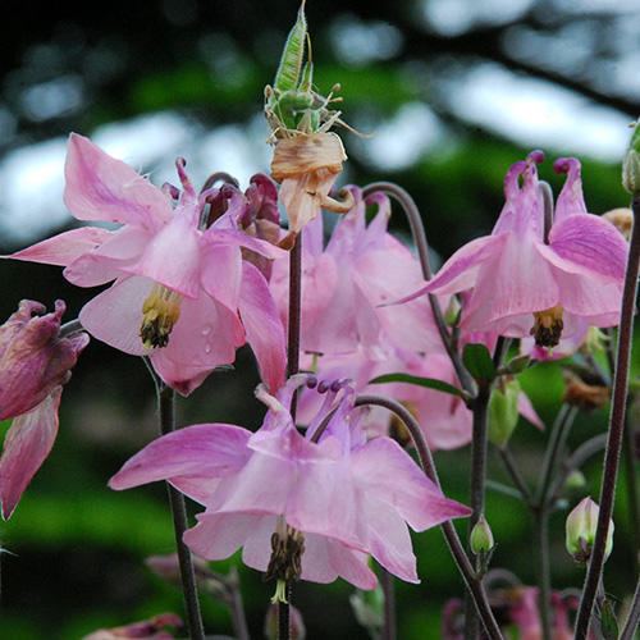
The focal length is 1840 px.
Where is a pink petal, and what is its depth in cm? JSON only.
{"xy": [187, 456], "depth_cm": 25.4}
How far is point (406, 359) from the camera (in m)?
0.339
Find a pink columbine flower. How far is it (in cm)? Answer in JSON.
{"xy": [300, 490], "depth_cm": 25.0}
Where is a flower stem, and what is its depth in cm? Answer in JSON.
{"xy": [426, 269], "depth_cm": 31.3}
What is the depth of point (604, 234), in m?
0.282
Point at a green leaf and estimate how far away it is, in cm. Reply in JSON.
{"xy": [420, 383], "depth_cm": 30.8}
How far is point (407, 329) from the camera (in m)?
0.320
